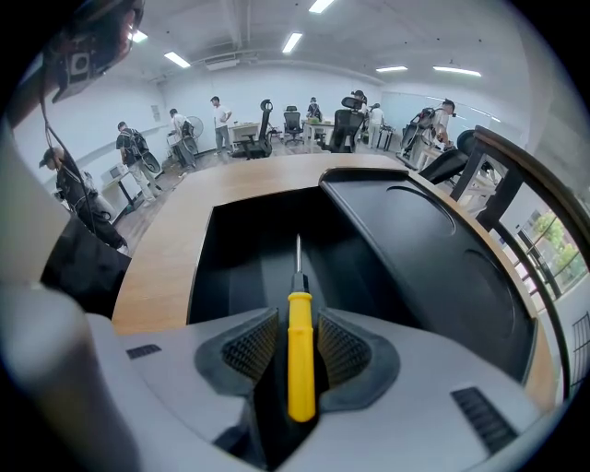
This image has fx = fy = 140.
the black container at (250, 250) distance to camera ... 17 centimeters
sensor-to-spot at (220, 161) distance ... 294 centimeters
direct distance the yellow-handled screwdriver at (300, 355)–the black container at (250, 250) ... 13 centimeters
the spot at (277, 138) distance to camera ... 421 centimeters
measured depth of the yellow-handled screwdriver at (300, 355) ... 9 centimeters
range to the spot at (343, 190) ... 13 centimeters
